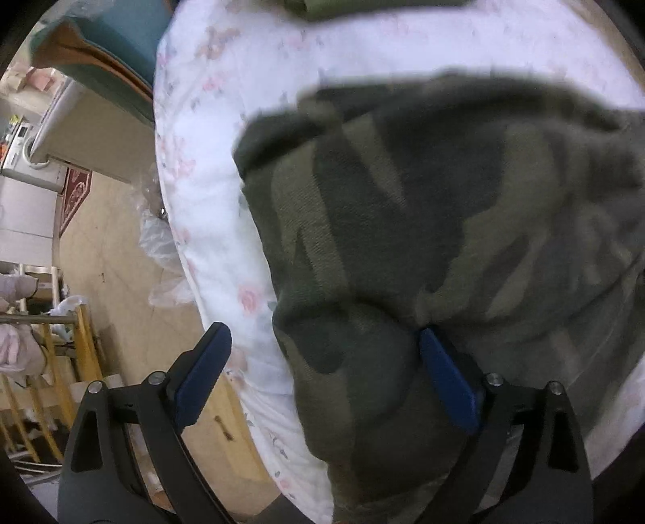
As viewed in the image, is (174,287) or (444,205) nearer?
(444,205)

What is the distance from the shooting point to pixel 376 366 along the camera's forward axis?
0.10m

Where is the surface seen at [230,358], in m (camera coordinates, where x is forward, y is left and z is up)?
(0.148, 0.063, -0.067)

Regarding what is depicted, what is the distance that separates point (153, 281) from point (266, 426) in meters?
0.87

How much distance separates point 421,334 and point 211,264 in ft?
0.45

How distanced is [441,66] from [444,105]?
14.0 cm

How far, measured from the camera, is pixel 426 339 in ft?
0.32

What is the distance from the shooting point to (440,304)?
9.7 centimetres

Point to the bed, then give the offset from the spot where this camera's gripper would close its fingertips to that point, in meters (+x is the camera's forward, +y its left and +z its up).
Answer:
(209, 169), offset (0.038, 0.088, 0.103)

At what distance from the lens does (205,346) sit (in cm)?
8.8

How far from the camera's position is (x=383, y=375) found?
9.7cm

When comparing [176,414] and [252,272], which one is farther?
[252,272]

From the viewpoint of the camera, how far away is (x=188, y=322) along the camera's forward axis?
704mm

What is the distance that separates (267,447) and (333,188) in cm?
20.7

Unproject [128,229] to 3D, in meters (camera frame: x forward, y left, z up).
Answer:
(0.831, 0.853, 0.127)

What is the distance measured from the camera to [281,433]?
12.5 cm

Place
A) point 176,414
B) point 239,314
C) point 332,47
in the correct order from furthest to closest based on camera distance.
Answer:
point 332,47 > point 239,314 > point 176,414

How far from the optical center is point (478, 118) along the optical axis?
0.242ft
